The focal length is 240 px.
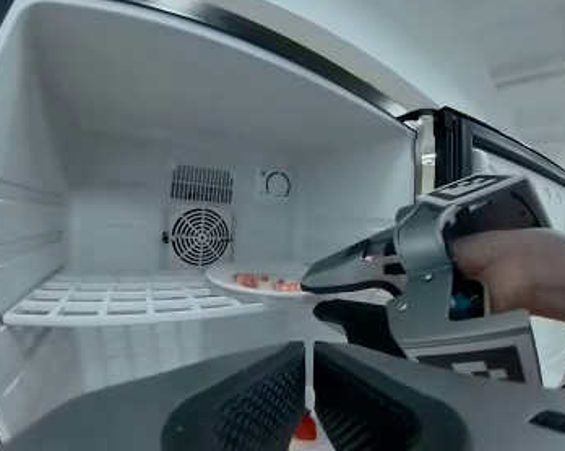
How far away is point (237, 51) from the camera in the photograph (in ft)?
0.48

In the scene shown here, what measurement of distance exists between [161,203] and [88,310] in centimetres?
18.6

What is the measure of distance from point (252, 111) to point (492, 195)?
0.22m

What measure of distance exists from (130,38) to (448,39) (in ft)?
10.40

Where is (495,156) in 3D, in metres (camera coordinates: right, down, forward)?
(0.273, -0.089, 0.242)

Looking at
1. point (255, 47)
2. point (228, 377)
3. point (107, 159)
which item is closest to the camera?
point (228, 377)

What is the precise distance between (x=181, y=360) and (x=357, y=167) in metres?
0.38

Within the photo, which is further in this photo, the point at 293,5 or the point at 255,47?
the point at 293,5

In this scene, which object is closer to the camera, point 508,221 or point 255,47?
point 508,221

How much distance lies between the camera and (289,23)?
1.09 m

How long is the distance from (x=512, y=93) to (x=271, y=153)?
4641 mm

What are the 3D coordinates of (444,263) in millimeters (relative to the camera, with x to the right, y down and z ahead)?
(84, 21, 112)

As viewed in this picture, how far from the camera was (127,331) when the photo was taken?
11.68 inches

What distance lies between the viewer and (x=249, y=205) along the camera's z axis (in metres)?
0.38

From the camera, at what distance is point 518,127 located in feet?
10.26

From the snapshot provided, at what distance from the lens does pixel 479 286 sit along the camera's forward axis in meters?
0.10

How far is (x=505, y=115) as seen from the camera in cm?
287.4

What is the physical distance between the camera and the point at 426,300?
108 mm

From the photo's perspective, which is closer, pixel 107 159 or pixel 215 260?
pixel 107 159

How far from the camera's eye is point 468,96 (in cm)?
214.0

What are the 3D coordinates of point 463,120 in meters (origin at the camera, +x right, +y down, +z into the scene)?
(0.203, -0.119, 0.221)

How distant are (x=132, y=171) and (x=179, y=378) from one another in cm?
29.8

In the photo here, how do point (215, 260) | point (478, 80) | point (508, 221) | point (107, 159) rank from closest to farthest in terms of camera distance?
point (508, 221), point (107, 159), point (215, 260), point (478, 80)
